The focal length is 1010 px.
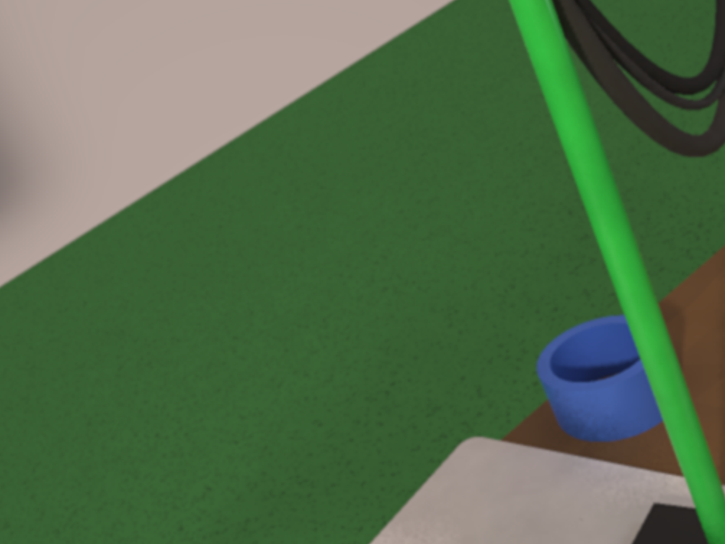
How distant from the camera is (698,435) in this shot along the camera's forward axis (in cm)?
57.9

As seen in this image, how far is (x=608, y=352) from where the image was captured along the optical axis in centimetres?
83.4

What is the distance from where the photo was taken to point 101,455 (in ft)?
9.26

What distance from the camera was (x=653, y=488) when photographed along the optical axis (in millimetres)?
707

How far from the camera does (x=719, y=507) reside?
0.60 meters

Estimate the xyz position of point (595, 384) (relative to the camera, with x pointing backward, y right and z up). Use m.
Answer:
(-0.756, 0.170, -0.082)

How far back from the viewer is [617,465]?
741mm

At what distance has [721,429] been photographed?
2.412 feet

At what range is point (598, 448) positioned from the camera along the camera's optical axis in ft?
2.52

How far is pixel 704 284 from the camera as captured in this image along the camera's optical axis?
904 mm
